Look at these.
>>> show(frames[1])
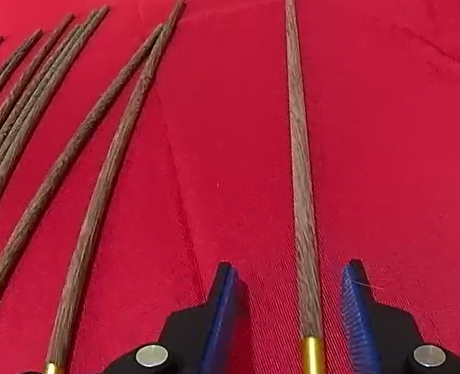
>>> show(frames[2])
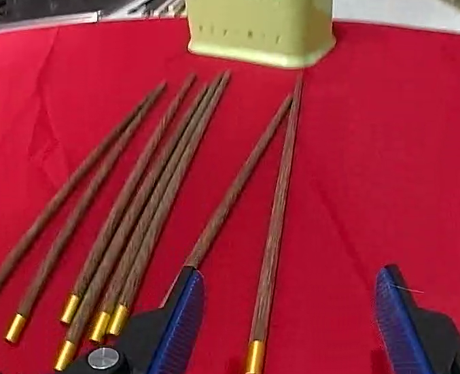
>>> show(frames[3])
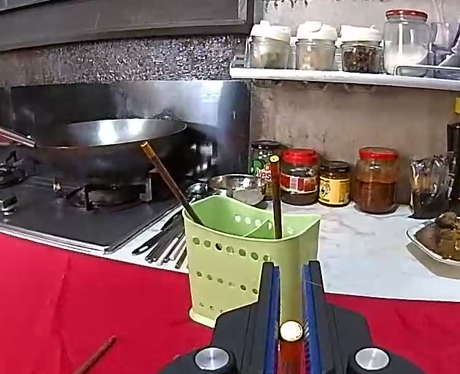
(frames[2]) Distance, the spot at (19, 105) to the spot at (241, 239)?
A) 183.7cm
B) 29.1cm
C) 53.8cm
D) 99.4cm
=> B
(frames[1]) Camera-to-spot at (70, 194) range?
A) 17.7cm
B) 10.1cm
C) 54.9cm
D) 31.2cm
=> A
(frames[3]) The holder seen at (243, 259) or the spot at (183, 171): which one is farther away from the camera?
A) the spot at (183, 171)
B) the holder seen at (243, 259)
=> A
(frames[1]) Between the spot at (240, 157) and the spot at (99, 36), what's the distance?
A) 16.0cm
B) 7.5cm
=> A
